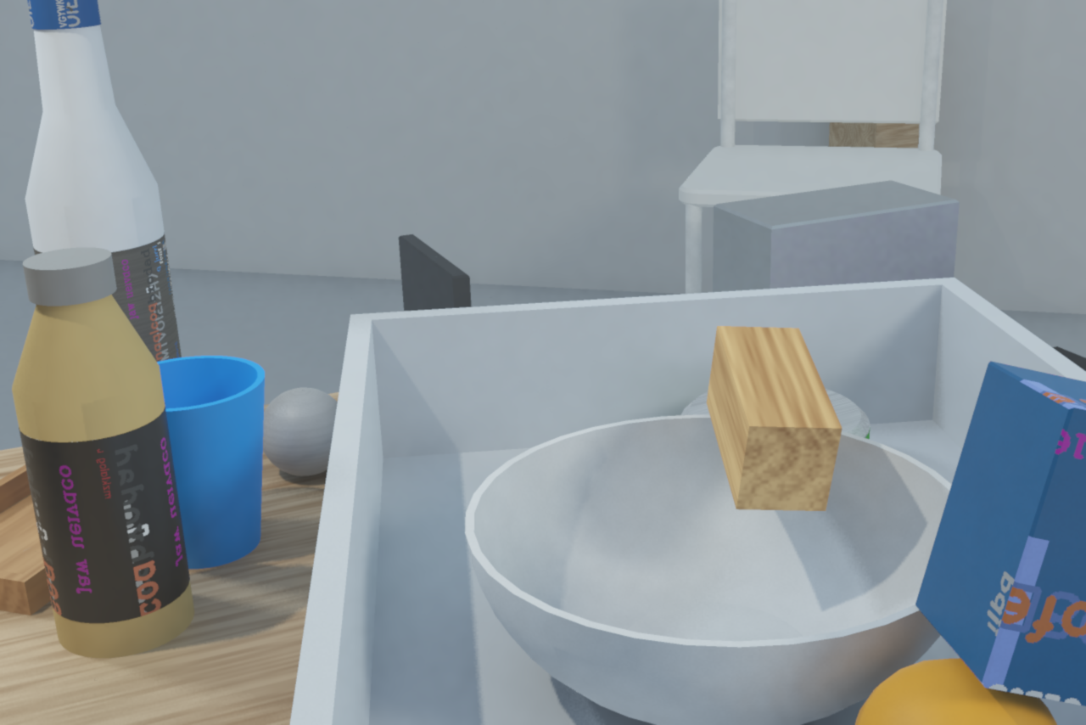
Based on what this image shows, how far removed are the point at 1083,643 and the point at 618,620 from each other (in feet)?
0.629

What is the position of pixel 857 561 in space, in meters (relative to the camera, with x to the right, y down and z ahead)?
(0.118, 0.075, 0.493)

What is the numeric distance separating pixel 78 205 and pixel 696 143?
8.605ft

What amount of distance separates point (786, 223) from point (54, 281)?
1.545 m

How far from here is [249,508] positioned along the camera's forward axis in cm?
55.9

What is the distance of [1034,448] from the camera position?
33.4cm

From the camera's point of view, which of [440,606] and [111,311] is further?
[440,606]

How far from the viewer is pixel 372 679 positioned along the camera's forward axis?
468mm

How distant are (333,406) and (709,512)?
0.657 feet

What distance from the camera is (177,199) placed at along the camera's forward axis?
356.4cm

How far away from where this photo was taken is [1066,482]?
32.5cm

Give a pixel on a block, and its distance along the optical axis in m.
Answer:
[772,419], 0.456 m

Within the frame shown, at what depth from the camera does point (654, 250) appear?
323.3 cm

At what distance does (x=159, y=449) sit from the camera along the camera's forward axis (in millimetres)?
484

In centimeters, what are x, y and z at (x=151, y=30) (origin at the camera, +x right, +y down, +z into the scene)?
(-101.7, -86.3, 341.5)

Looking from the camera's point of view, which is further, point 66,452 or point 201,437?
point 201,437

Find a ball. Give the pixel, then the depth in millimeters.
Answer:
[299,430], 617 millimeters

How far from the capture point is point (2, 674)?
0.485m

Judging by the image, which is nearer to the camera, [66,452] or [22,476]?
[66,452]
